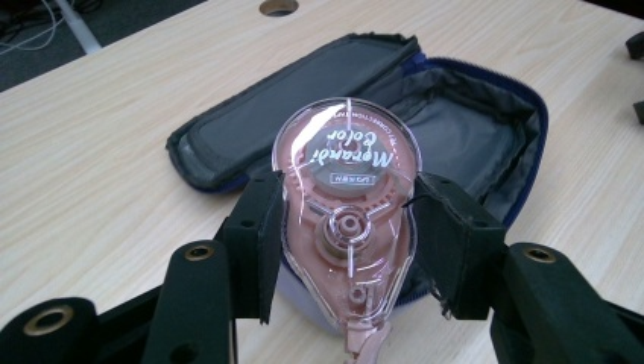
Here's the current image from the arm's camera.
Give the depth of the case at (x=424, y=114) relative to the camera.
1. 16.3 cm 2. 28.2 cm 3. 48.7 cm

2. 28.2 cm

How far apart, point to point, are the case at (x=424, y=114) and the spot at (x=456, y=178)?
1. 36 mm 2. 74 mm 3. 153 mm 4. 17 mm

2. 74 mm

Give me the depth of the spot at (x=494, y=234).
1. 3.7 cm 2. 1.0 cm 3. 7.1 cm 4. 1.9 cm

3. 7.1 cm

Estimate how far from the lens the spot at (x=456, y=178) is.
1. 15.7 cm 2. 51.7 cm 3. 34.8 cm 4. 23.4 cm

4. 23.4 cm

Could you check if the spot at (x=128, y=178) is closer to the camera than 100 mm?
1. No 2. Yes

1. No

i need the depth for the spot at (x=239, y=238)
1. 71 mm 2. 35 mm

1. 71 mm

